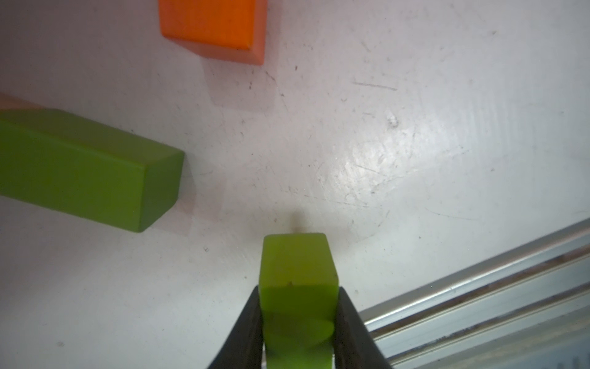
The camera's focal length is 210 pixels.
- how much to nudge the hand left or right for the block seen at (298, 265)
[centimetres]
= 0.1 to the right
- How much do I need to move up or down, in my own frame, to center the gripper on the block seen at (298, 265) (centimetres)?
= 2.4 up
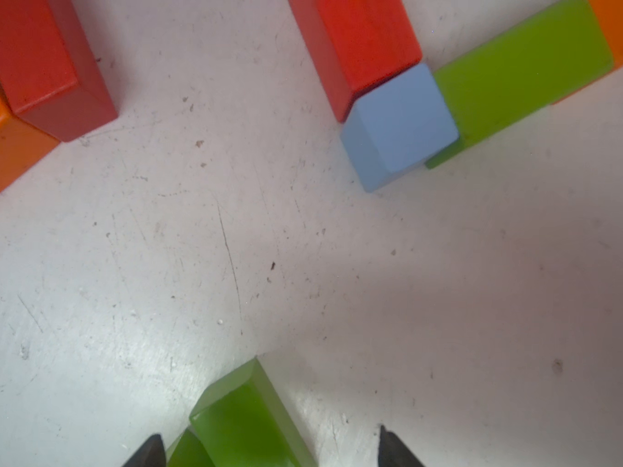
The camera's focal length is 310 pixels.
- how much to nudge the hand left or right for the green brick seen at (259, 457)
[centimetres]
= 0.8 to the left
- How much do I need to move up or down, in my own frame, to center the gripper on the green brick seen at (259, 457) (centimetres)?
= 3.0 down
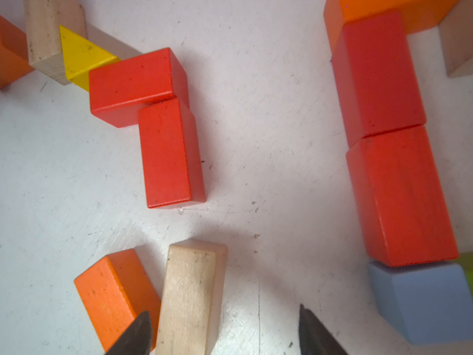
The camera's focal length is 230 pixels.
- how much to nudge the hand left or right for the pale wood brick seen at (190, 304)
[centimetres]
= 2.2 to the left
